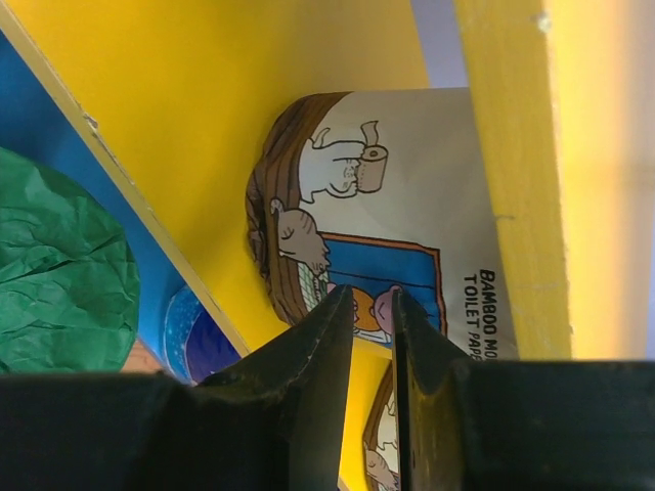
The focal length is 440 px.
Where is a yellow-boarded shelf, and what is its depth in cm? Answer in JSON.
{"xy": [562, 153], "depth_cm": 6.4}
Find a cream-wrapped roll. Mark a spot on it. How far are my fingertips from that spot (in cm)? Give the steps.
Where the fingertips would meet: pixel (370, 296), depth ≈ 14.9 cm
Cream-wrapped roll: pixel (388, 206), depth ≈ 14.2 cm
Forward = object depth − fingertip depth = 14.2 − 14.9 = -0.7 cm
Right of the fingertips ≈ 0.6 cm
Down from the fingertips ≈ -3.0 cm
Total distance = √(forward² + right² + down²) = √((-0.7)² + 0.6² + (-3.0)²) = 3.1 cm
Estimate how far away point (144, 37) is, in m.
0.140
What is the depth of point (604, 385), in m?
0.033
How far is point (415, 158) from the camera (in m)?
0.140
